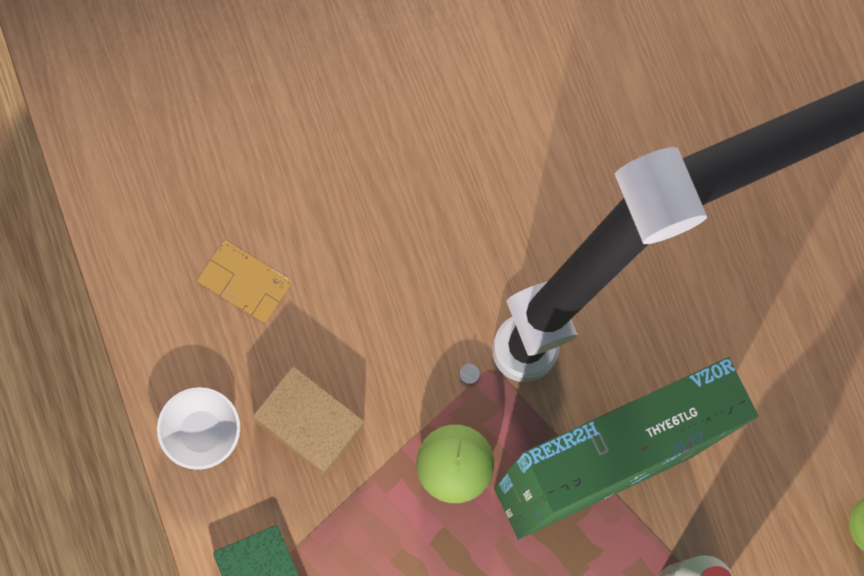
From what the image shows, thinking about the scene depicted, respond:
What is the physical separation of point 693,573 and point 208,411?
1.721 ft

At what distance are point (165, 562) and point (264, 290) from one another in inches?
34.68

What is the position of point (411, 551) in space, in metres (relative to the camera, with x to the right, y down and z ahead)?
(-0.021, 0.271, 1.763)

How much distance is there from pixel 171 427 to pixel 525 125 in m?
0.500

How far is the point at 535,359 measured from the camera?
1.759 meters

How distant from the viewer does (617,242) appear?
135.1 centimetres

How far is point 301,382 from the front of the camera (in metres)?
1.751

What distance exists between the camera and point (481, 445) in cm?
172.7

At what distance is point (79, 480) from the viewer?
8.478 ft

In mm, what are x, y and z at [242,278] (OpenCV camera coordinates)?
(-201, -10, 1817)

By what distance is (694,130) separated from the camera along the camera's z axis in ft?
6.159

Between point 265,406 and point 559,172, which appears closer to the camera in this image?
point 265,406

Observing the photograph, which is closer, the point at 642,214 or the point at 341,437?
the point at 642,214

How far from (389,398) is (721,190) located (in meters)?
0.593

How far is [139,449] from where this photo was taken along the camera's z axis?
5.818 feet

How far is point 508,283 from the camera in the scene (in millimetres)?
1830

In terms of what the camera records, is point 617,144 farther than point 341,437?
Yes
